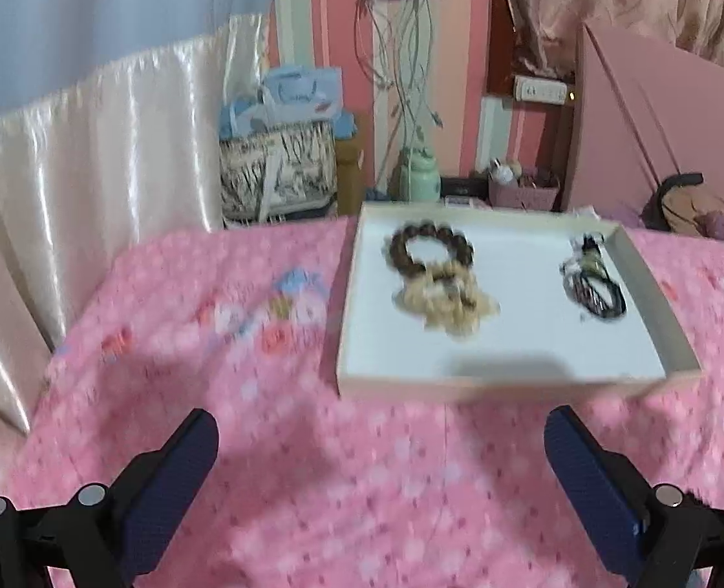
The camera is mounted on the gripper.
### Tell me which of point x=258, y=517 and point x=632, y=276 sits nearer to the lens.
Point x=258, y=517 is closest.

### Range to point x=675, y=525?
Approximately 2 inches.

### camera to point x=402, y=75 distance pls
Roughly 36 inches.

### Which sits further from the lens, point x=647, y=160 or point x=583, y=507?
Point x=647, y=160, it's more distant.

### Checking: how far is point x=595, y=153 from my camera right now?
Maybe 34 inches.

